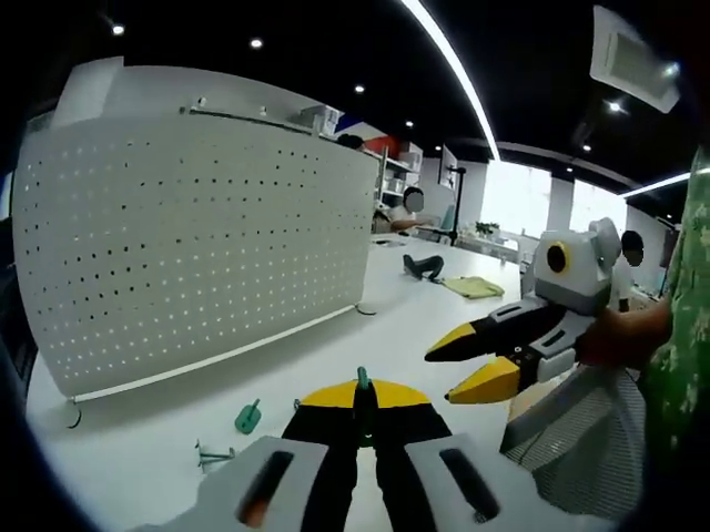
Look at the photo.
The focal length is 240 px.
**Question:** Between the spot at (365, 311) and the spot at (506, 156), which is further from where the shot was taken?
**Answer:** the spot at (506, 156)

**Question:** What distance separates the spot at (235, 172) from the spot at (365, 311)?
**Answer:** about 0.43 m

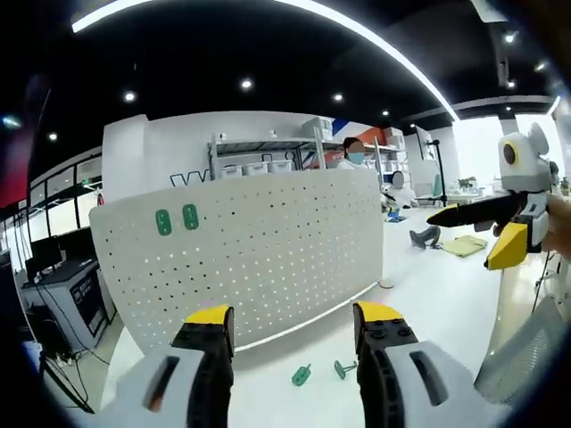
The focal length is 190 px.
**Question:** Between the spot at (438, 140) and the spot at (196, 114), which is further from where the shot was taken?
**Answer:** the spot at (196, 114)

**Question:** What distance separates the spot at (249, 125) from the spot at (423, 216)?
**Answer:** about 2.72 m

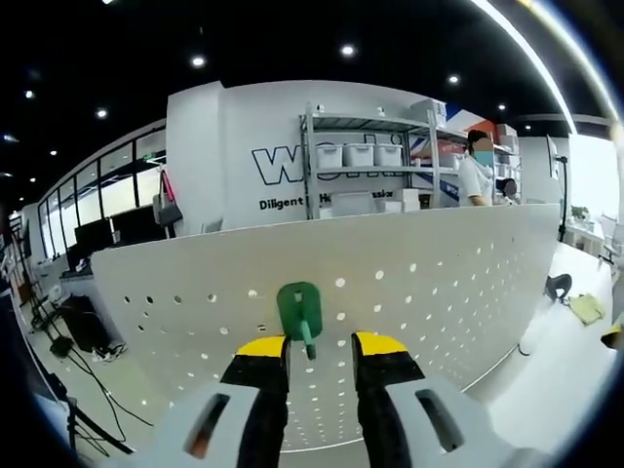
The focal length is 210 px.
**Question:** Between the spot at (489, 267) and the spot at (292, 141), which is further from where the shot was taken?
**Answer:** the spot at (292, 141)

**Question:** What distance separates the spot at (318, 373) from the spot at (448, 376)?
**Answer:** about 0.21 m

